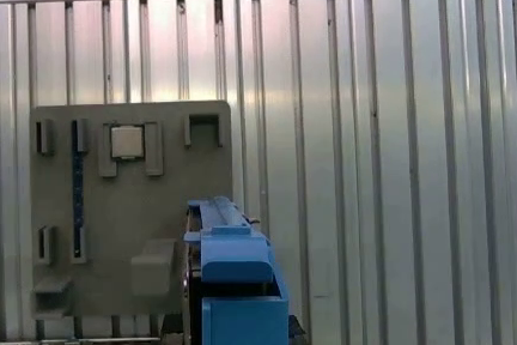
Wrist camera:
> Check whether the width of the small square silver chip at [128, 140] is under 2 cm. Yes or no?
No
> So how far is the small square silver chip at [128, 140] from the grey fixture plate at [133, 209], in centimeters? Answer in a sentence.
In the real scene, the small square silver chip at [128, 140] and the grey fixture plate at [133, 209] are separated by 7.1 cm, point to point.
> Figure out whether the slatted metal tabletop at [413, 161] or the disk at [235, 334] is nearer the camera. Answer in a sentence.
Between the disk at [235, 334] and the slatted metal tabletop at [413, 161], the one that comes first in depth is the disk.
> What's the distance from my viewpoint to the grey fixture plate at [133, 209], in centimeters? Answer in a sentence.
The depth of the grey fixture plate at [133, 209] is 49.1 cm.
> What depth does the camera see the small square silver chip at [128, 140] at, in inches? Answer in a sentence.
The distance between the lens and the small square silver chip at [128, 140] is 19.1 in.
